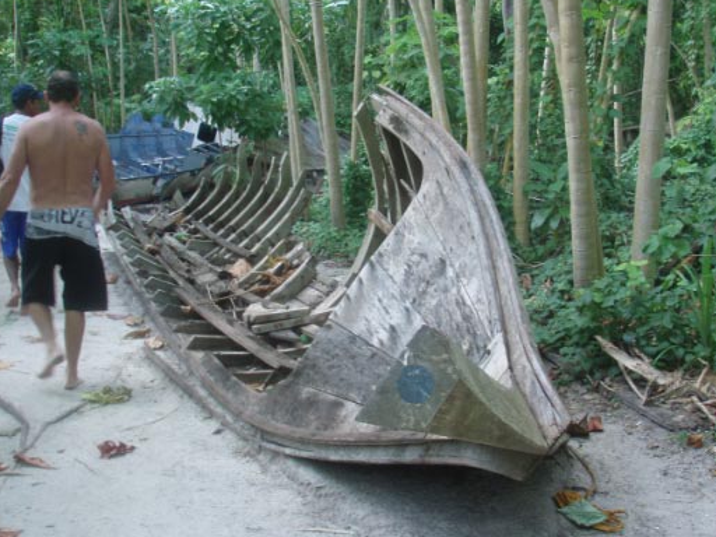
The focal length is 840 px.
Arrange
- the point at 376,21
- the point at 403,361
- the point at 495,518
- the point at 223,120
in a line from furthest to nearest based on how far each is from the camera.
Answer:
1. the point at 376,21
2. the point at 223,120
3. the point at 495,518
4. the point at 403,361

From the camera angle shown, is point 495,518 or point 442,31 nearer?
point 495,518

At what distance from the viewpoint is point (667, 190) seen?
6479 mm

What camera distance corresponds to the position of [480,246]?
3.71 m

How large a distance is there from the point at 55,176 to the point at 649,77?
10.4 ft

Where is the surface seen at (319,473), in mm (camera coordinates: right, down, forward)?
(-154, 823, 3344)

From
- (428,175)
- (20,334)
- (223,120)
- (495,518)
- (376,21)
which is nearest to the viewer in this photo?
(495,518)

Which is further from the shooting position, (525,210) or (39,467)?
(525,210)

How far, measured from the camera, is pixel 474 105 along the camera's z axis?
21.6 ft

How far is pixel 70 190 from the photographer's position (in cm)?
424

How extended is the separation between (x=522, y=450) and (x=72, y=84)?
9.95 ft

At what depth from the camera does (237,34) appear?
1144 cm

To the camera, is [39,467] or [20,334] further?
[20,334]

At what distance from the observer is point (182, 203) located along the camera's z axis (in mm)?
11430

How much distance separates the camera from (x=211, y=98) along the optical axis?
439 inches

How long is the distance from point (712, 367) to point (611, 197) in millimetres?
3110

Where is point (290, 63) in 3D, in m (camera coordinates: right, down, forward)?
(-0.79, -2.38, 9.79)

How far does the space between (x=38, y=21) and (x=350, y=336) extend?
18.6 metres

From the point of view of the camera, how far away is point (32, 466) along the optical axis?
11.4ft

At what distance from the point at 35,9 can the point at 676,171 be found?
18.3 m

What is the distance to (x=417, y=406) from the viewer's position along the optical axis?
2.25 meters

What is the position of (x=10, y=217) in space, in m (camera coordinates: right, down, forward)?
(-2.38, -0.35, 5.76)

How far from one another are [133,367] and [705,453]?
314cm
